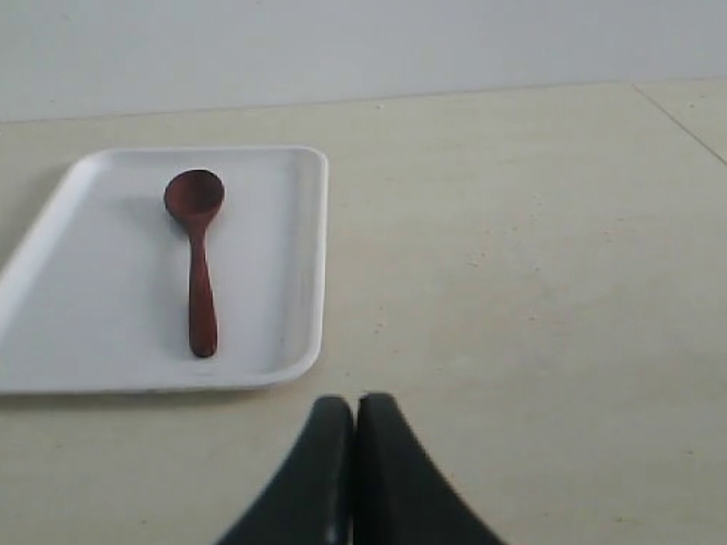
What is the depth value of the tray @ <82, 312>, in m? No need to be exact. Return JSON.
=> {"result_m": 0.43}
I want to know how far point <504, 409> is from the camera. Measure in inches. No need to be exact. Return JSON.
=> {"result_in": 14}
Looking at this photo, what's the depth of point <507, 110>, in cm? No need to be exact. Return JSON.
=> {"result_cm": 66}
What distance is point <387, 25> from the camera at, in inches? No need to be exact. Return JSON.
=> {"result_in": 25}
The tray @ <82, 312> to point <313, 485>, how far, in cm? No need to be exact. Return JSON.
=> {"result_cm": 37}
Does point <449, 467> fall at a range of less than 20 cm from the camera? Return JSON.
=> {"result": false}
